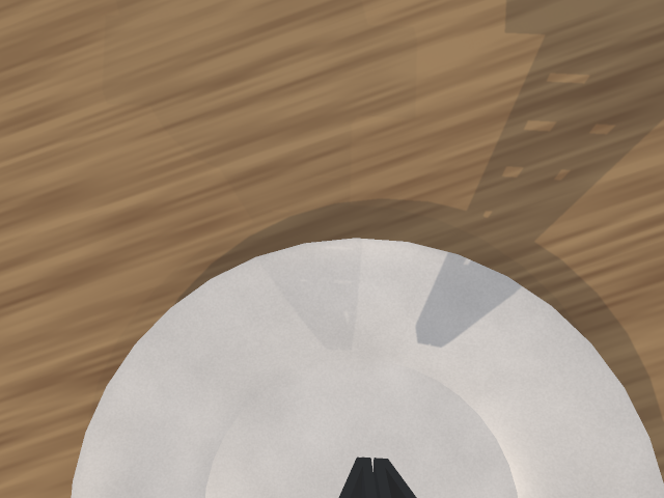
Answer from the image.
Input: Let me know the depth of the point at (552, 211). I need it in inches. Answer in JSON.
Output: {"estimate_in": 5.8}
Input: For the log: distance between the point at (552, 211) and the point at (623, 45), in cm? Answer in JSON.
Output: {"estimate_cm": 6.2}
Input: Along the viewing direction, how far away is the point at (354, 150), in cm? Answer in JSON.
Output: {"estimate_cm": 15.1}
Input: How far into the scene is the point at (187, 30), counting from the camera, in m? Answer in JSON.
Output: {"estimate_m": 0.155}
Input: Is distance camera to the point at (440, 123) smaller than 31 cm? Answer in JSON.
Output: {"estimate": true}
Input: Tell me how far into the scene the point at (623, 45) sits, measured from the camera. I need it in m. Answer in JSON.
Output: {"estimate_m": 0.147}
